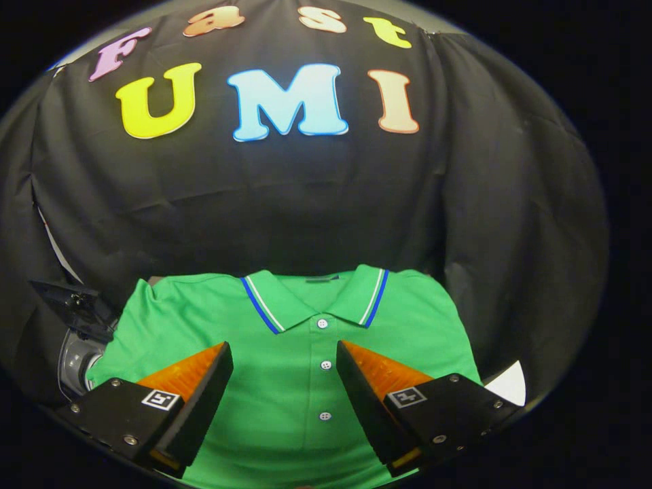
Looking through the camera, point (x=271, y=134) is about 23.8 inches away.
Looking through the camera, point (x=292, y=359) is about 6.5 inches away.
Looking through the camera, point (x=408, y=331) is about 7.5 inches away.
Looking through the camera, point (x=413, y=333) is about 7.4 inches away.
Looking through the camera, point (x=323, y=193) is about 29.4 inches away.
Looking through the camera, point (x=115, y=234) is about 21.5 inches away.
